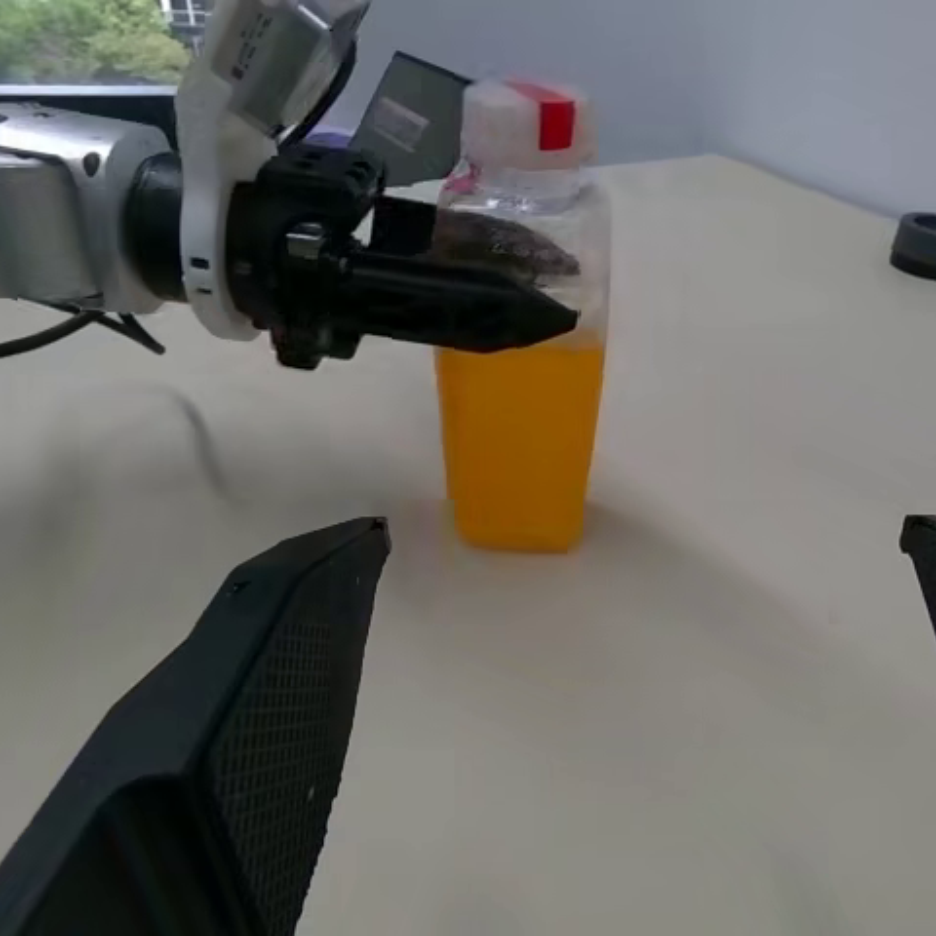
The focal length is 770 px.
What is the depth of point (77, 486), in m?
0.335
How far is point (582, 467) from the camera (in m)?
0.301
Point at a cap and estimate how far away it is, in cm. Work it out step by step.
Location: (521, 125)
Edges: (463, 124), (591, 124)
Apparent size = 591 − 463 = 128 px
Actual size ≈ 4.2 cm
Depth = focal length × actual size ÷ apparent size = 770 × 4.2 ÷ 128 = 25.3 cm
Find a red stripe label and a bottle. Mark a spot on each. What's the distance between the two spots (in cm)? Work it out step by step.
Red stripe label: at (560, 108), depth ≈ 23.8 cm
Bottle: at (525, 209), depth ≈ 24.6 cm
Offset in the image plane ≈ 3.1 cm
Depth offset = 24.6 − 23.8 = 0.8 cm
Total distance = √(offset in the image plane² + depth offset²) = √(3.1² + 0.8²) = 3.2 cm
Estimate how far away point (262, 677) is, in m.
0.066
